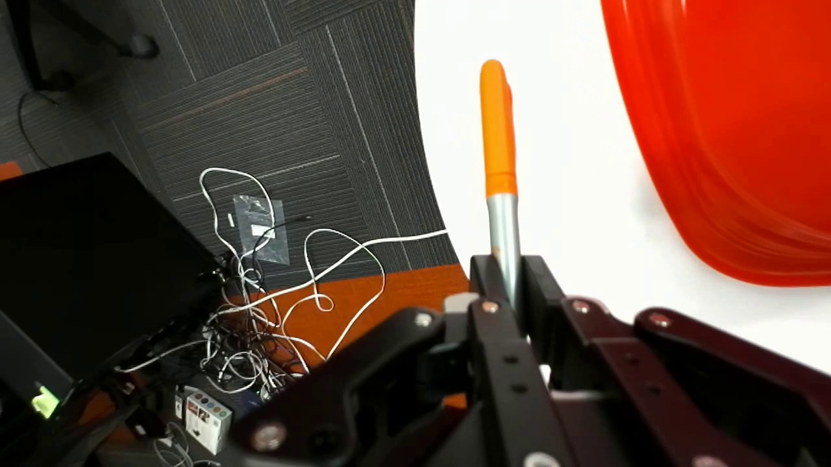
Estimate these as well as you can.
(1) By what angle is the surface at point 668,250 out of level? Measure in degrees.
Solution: 0 degrees
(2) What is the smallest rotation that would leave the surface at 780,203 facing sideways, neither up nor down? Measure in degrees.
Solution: 84 degrees
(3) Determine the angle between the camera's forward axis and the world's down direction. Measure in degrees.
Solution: 33 degrees
